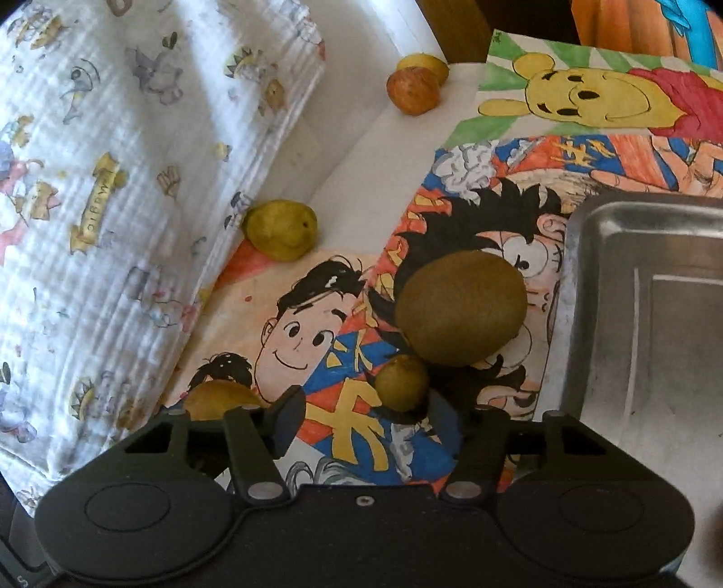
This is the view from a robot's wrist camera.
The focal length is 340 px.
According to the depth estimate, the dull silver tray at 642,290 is 13.3 centimeters from the camera.
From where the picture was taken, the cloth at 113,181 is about 17.6 centimeters away.
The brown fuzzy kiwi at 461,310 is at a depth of 14.5 centimeters.
